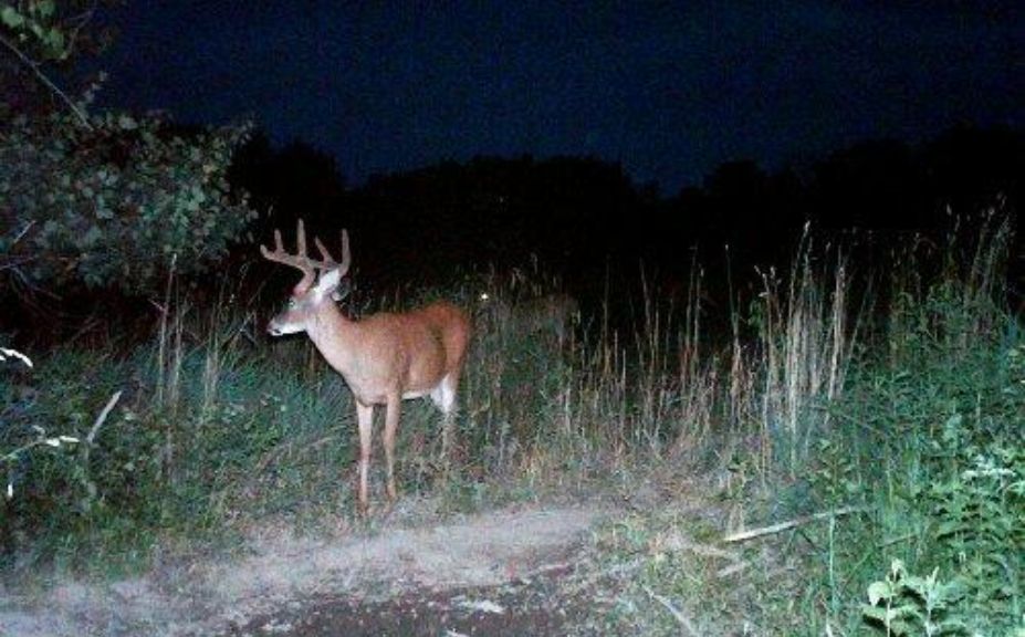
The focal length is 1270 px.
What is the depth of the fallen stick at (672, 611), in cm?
566.0
